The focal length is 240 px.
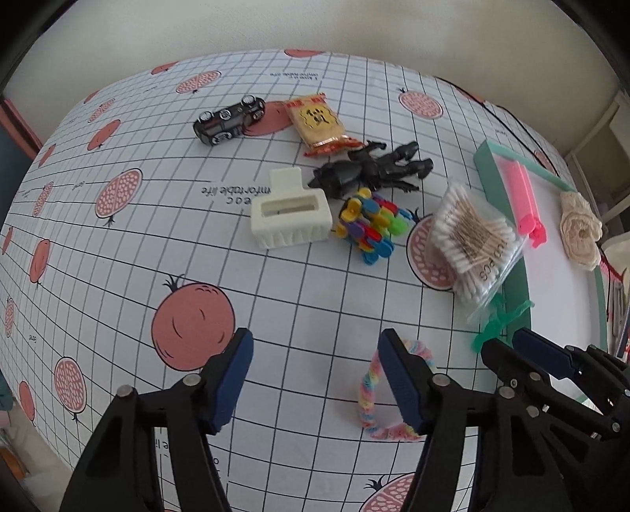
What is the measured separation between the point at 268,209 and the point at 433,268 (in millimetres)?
132

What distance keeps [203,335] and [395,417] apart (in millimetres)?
147

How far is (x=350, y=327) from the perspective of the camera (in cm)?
16.0

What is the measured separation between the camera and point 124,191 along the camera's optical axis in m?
0.190

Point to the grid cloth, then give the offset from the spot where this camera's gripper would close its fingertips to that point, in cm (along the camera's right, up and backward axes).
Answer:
(315, 299), offset (0.1, 1.6, -3.4)

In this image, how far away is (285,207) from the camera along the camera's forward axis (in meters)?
0.158

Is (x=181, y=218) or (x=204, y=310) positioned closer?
(x=204, y=310)

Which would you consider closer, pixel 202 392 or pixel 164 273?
pixel 202 392

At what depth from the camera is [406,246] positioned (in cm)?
17.9

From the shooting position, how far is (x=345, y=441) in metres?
0.136

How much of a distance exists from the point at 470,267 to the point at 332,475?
0.585 feet

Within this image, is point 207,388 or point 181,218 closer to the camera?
point 207,388

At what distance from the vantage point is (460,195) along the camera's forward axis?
0.159 m

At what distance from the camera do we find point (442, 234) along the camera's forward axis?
152mm

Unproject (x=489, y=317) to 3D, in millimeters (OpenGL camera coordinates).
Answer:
(148, -39, -163)

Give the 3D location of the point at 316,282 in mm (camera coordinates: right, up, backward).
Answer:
(2, -8, -168)

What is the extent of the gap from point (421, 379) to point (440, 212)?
0.411ft

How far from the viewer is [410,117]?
23.0cm
